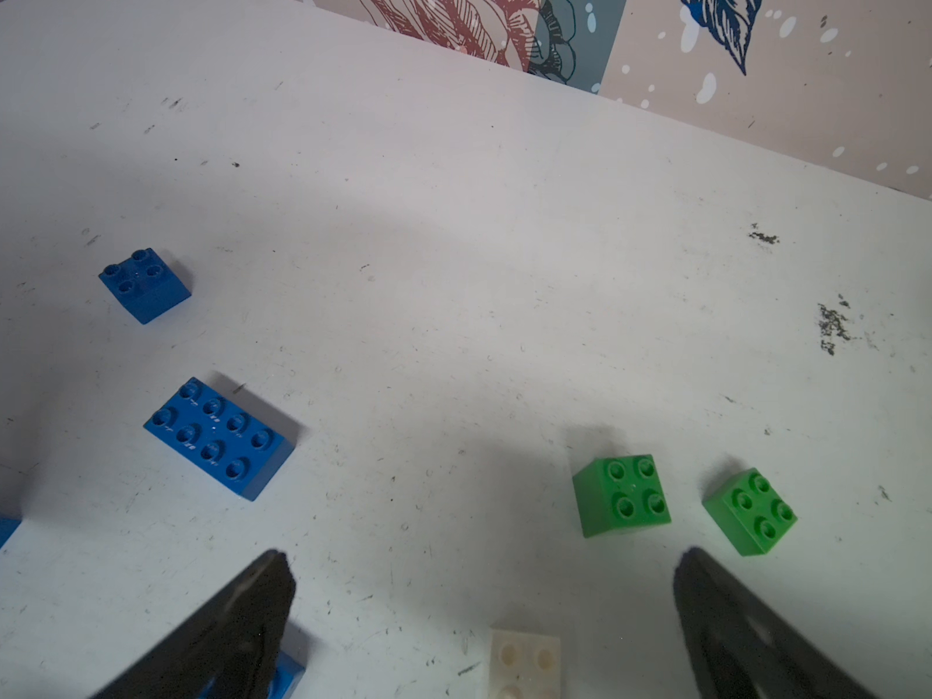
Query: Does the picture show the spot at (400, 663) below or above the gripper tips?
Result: below
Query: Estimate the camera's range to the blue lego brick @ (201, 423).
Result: 206 mm
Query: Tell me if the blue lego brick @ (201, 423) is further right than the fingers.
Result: no
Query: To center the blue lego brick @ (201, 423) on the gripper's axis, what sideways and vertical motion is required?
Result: left by 149 mm, then down by 38 mm
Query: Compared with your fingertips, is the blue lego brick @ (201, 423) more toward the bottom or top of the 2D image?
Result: top
